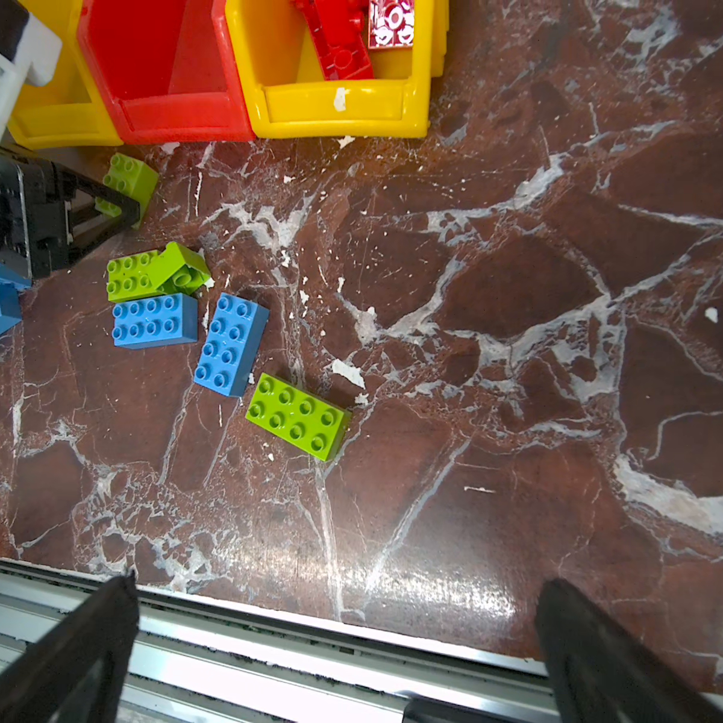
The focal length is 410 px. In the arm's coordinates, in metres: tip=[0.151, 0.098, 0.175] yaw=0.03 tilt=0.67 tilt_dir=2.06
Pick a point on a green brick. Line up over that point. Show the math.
Green brick: pixel (288, 413)
Going straight down, the gripper lands at: (417, 485)
Error right in the picture ≈ -0.080 m
Error up in the picture ≈ 0.042 m
Picture right, in the arm's axes = (cos(yaw), sin(yaw)) = (cos(0.03), sin(0.03)) = (1.000, 0.030)
Picture up, in the arm's axes = (-sin(yaw), cos(yaw)) = (-0.030, 1.000)
Move = error right * picture right + error up * picture up = -0.080 * (1.000, 0.030) + 0.042 * (-0.030, 1.000) = (-0.081, 0.040) m
Target = tip + move = (0.151, 0.098) + (-0.081, 0.040) = (0.070, 0.138) m
Length of the move = sqrt((-0.081)^2 + 0.040^2) = 0.090 m
Lined up already (within 0.02 m)? 0.090 >= 0.02, so no
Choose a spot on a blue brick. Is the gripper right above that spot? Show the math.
Blue brick: pixel (240, 317)
Going straight down, the gripper lands at: (417, 485)
Error right in the picture ≈ -0.116 m
Error up in the picture ≈ 0.105 m
Picture right, in the arm's axes = (cos(yaw), sin(yaw)) = (cos(0.03), sin(0.03)) = (1.000, 0.030)
Picture up, in the arm's axes = (-sin(yaw), cos(yaw)) = (-0.030, 1.000)
Move = error right * picture right + error up * picture up = -0.116 * (1.000, 0.030) + 0.105 * (-0.030, 1.000) = (-0.119, 0.102) m
Target = tip + move = (0.151, 0.098) + (-0.119, 0.102) = (0.032, 0.200) m
Length of the move = sqrt((-0.119)^2 + 0.102^2) = 0.157 m
Lined up (within 0.02 m)? 0.157 >= 0.02, so no
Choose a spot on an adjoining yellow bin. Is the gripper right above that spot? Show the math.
Adjoining yellow bin: pixel (296, 103)
Going straight down, the gripper lands at: (417, 485)
Error right in the picture ≈ -0.065 m
Error up in the picture ≈ 0.228 m
Picture right, in the arm's axes = (cos(yaw), sin(yaw)) = (cos(0.03), sin(0.03)) = (1.000, 0.030)
Picture up, in the arm's axes = (-sin(yaw), cos(yaw)) = (-0.030, 1.000)
Move = error right * picture right + error up * picture up = -0.065 * (1.000, 0.030) + 0.228 * (-0.030, 1.000) = (-0.072, 0.226) m
Target = tip + move = (0.151, 0.098) + (-0.072, 0.226) = (0.079, 0.324) m
Length of the move = sqrt((-0.072)^2 + 0.226^2) = 0.237 m
Lined up (within 0.02 m)? 0.237 >= 0.02, so no
